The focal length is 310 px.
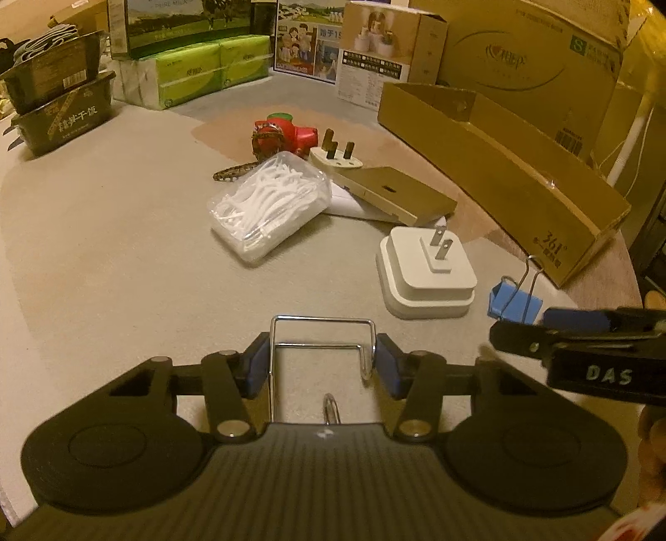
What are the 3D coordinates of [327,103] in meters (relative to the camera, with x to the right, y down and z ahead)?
(0.004, -0.263, 0.464)

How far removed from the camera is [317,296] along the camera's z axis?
204 millimetres

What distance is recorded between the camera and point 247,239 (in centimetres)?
20.6

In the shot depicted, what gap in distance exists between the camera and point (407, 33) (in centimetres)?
34.6

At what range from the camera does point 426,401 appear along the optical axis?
7.0 centimetres

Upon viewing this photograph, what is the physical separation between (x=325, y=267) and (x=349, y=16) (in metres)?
0.43

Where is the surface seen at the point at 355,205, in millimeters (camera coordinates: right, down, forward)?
(26, -48, 255)

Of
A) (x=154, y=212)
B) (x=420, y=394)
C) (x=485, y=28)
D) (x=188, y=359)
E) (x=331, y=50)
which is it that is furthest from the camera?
(x=331, y=50)

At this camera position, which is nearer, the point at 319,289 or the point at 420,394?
the point at 420,394

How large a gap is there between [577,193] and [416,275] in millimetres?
369

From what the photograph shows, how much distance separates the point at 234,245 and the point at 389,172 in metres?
0.17

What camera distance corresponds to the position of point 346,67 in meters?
0.44

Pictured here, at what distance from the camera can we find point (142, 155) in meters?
0.31

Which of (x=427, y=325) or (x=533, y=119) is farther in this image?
(x=533, y=119)

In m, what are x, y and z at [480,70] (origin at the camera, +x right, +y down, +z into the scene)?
(0.276, -0.340, 0.417)

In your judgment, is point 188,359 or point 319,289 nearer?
point 188,359

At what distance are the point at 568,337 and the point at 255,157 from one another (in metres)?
0.32

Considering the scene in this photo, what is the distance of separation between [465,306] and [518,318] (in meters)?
0.05

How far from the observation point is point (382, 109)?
401 millimetres

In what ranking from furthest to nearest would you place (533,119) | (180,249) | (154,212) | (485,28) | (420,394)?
(533,119), (485,28), (154,212), (180,249), (420,394)

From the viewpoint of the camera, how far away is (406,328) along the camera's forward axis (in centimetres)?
19.4

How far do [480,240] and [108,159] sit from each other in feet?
1.43

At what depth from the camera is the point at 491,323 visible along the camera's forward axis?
0.20m
